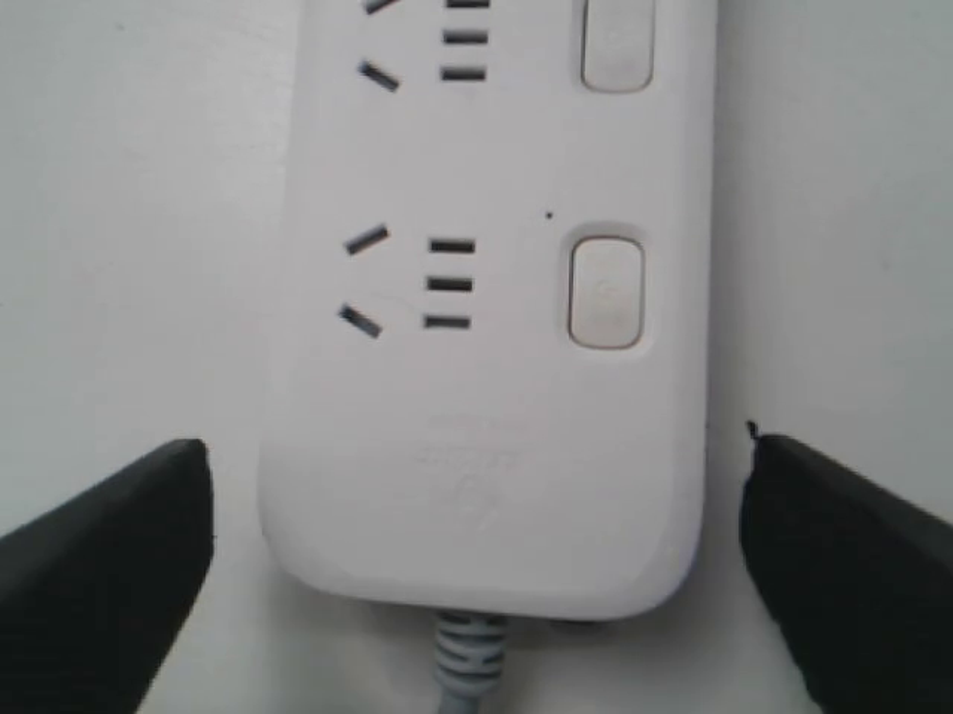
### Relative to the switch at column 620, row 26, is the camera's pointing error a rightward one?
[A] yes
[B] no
[B] no

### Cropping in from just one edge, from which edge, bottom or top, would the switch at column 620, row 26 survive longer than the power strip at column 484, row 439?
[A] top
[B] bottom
[B] bottom

